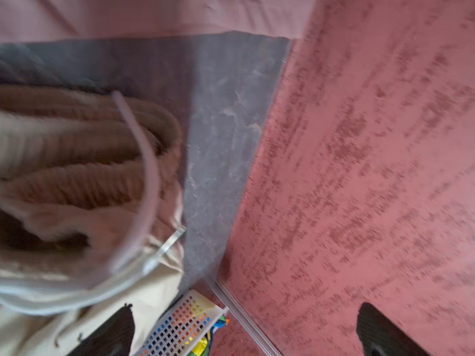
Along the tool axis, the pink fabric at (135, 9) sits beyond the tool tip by nine centimetres.
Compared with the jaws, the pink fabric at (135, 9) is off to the left.
